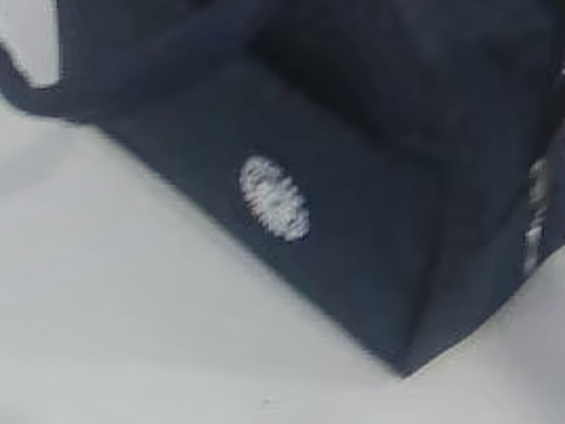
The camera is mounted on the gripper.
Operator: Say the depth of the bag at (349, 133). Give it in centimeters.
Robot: 30.9
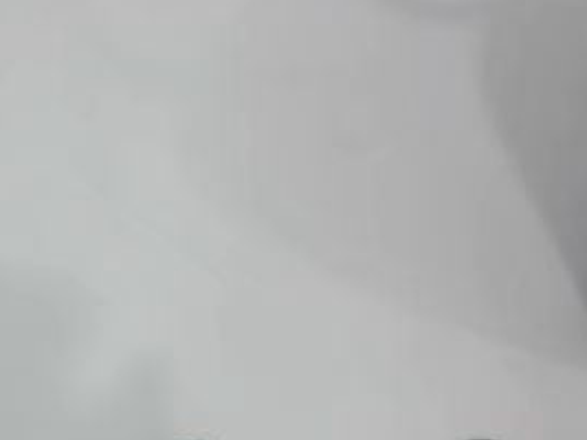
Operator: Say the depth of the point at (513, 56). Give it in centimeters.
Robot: 48.2
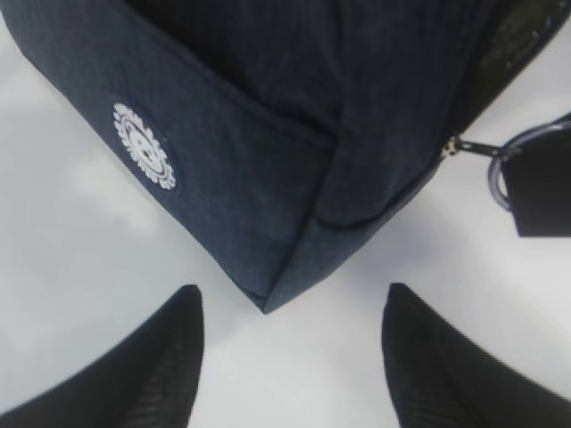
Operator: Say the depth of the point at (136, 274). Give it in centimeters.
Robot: 21.2
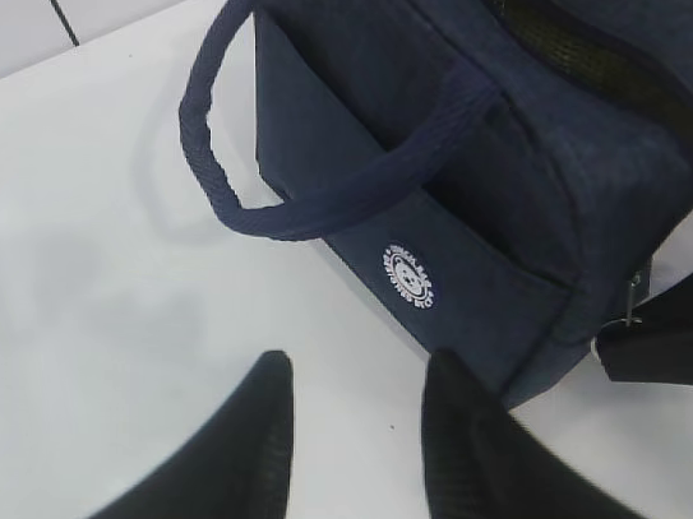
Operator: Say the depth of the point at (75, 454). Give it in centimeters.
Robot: 31.7
